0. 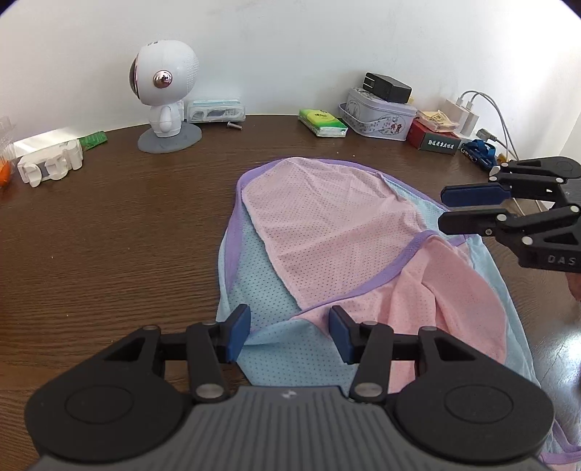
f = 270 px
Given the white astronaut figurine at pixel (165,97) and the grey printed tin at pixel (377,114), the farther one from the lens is the grey printed tin.
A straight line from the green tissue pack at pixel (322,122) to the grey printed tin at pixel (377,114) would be 0.090 meters long.
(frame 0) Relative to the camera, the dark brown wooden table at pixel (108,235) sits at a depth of 0.194 meters.
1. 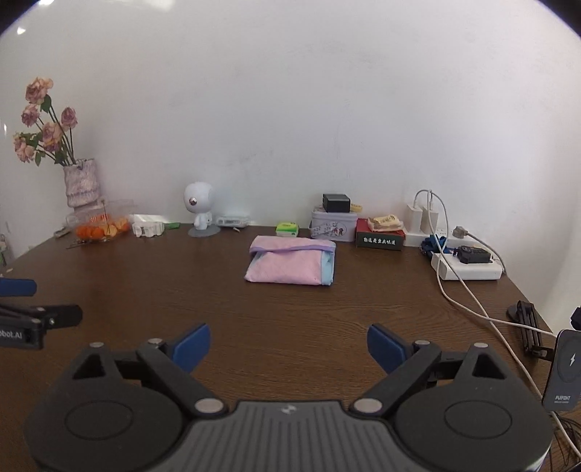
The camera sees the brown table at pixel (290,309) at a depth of 0.386 meters.
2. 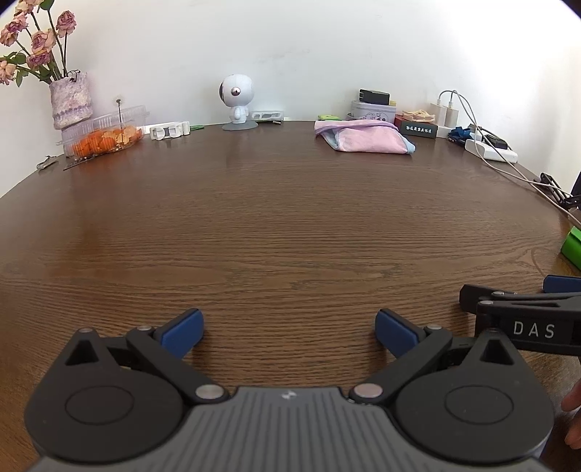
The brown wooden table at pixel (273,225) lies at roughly 0.245 meters from the camera.
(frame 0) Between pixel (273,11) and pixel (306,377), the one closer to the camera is pixel (306,377).
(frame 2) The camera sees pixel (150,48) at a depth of 0.515 meters.
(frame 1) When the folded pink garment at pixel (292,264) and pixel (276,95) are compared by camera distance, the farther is pixel (276,95).
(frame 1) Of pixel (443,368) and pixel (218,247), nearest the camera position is pixel (443,368).
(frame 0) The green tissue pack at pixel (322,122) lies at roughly 0.355 meters from the camera.
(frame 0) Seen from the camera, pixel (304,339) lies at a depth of 0.162 meters.
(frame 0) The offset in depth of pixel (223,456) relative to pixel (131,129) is -0.281 meters.
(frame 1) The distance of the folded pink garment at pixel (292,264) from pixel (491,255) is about 0.407 meters.
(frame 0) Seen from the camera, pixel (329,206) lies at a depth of 0.255 meters.
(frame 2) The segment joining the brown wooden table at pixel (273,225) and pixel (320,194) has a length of 0.081 meters.
